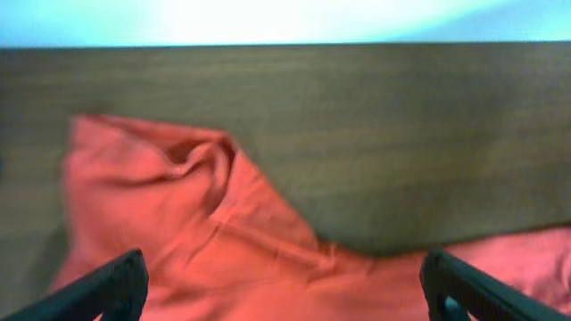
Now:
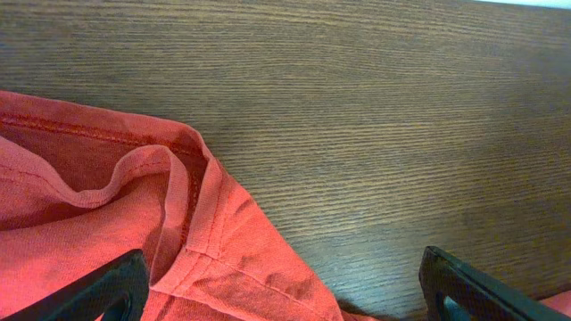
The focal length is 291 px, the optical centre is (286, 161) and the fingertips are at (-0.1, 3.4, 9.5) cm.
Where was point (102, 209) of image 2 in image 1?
[183, 176]
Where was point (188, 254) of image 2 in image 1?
[227, 201]
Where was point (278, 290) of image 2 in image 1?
[277, 224]
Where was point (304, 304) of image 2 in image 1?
[293, 232]
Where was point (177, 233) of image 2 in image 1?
[221, 190]
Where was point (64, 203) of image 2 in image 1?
[165, 172]
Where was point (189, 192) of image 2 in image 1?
[226, 169]
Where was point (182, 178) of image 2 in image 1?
[223, 162]
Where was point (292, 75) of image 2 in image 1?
[284, 100]
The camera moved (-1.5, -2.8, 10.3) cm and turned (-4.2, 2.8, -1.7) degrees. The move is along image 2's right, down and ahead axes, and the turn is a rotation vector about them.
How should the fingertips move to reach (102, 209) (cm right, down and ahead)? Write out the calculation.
Match in image 1: (183, 176)
Lens distortion: small
With the camera's turn undone = (183, 176) rotated by (4.2, -2.8, 1.7) degrees = (167, 151)
Disparity in x = 167 - 102 = 65 px
Pixels from centre = 167 - 286 = -119 px
Depth = (focal length × move right - pixels from centre × move ahead) / disparity = (291 × (-1.5) - (-119) × 10.3) / 65 = (-436.5 - (-1225.7)) / 65 = 789.2 / 65 = 12.1 cm
Right of the camera = (x - centre x) × depth / focal length = (102 - 286) × 12.1 / 291 = -7.7 cm
Down from the camera = (y - centre y) × depth / focal length = (209 - 161) × 12.1 / 291 = 2.0 cm
Offset = (right, down, depth) - fingertips = (-7.7, 2.0, 12.1) - (-0.1, 3.4, 9.5) = (-7.6, -1.4, 2.6) cm
If I closed now, would that point be between the fingertips? no
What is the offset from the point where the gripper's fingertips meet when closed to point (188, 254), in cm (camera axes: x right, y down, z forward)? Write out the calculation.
Match in image 1: (227, 201)
Lens distortion: small
With the camera's turn undone = (227, 201) rotated by (4.2, -2.8, 1.7) degrees = (212, 178)
Disparity in y = 178 - 254 = -76 px
Pixels from centre = 178 - 161 = 17 px
Depth = (focal length × move down - pixels from centre × move ahead) / disparity = (291 × (-2.8) - 17 × 10.3) / (-76) = (-814.8 - 175.1) / (-76) = -989.9 / (-76) = 13.0 cm
Right of the camera = (x - centre x) × depth / focal length = (188 - 286) × 13.0 / 291 = -4.4 cm
Down from the camera = (y - centre y) × depth / focal length = (254 - 161) × 13.0 / 291 = 4.2 cm
Offset = (right, down, depth) - fingertips = (-4.4, 4.2, 13.0) - (-0.1, 3.4, 9.5) = (-4.3, 0.8, 3.5) cm
If I closed now, would that point be between the fingertips? no
